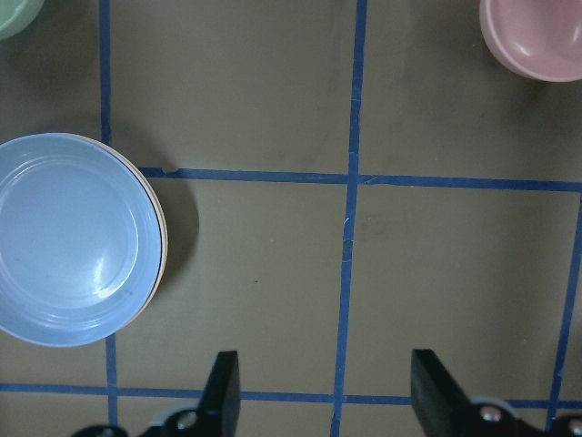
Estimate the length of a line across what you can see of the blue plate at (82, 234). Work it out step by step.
Physical span ≈ 19.8 cm
Edge pixels: (81, 137), (81, 344)
Span in pixels = 344 - 137 = 207 px
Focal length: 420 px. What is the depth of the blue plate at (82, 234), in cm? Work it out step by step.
Depth = focal length * physical span / span in pixels = 420 * 19.8 / 207 = 40.2 cm
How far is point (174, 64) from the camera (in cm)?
40.9
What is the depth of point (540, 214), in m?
0.430
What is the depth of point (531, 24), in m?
0.395
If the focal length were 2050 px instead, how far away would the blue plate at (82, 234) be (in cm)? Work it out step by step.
Depth = focal length * physical span / span in pixels = 2050 * 19.8 / 207 = 196.1 cm
